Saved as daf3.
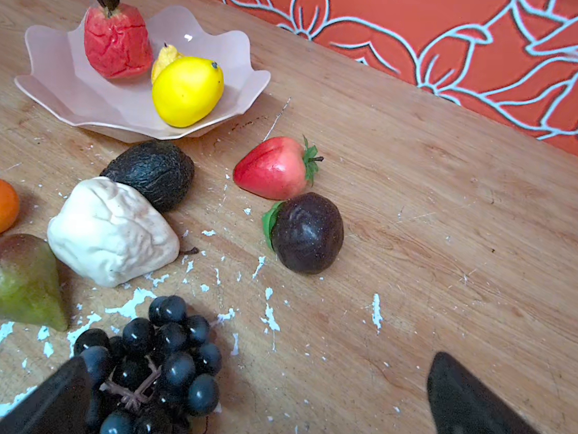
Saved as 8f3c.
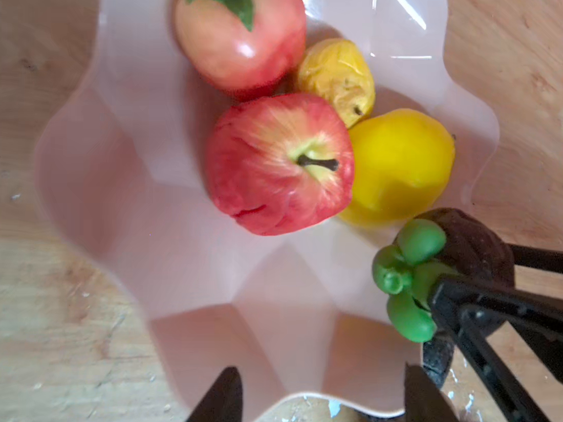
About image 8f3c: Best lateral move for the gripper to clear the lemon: left.
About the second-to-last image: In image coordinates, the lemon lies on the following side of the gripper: left.
